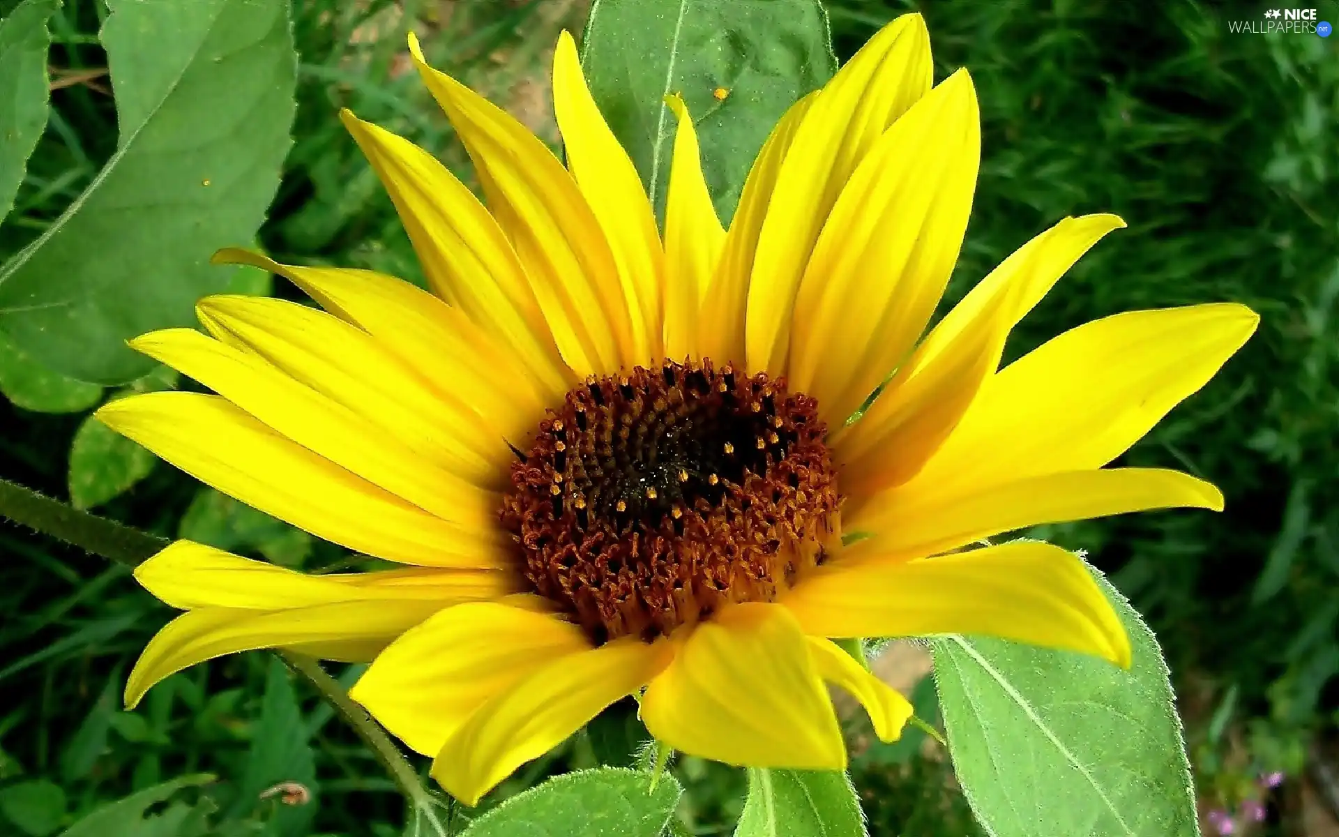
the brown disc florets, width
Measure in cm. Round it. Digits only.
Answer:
4
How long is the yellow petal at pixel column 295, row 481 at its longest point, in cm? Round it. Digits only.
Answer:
5
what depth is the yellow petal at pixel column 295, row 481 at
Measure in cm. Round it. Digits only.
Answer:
22
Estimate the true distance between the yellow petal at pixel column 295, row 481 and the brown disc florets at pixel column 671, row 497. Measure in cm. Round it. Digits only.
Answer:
5
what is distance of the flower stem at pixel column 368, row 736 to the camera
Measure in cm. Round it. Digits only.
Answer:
24
